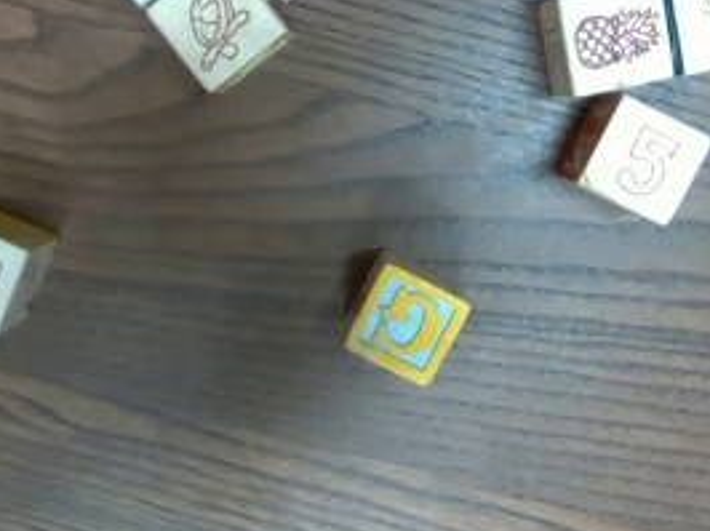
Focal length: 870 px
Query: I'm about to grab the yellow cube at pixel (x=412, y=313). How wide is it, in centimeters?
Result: 3.1 cm
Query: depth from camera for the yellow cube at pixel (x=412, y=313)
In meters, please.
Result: 0.265 m
